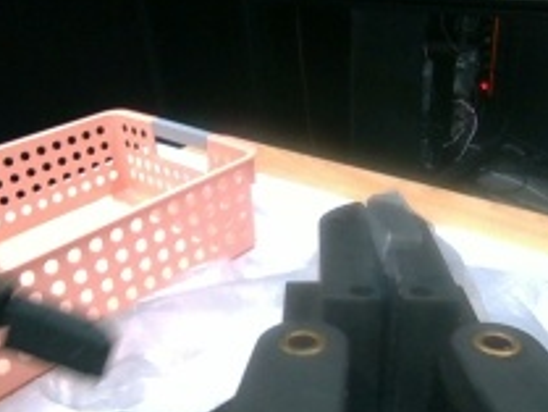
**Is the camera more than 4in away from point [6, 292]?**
yes

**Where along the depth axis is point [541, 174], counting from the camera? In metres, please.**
Roughly 1.965m from the viewpoint.

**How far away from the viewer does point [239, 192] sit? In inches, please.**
The camera is 17.3in from point [239, 192].

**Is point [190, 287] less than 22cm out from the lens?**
no

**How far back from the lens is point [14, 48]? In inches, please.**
It's about 47.9in away.

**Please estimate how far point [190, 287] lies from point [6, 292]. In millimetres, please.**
I'd say 212mm.

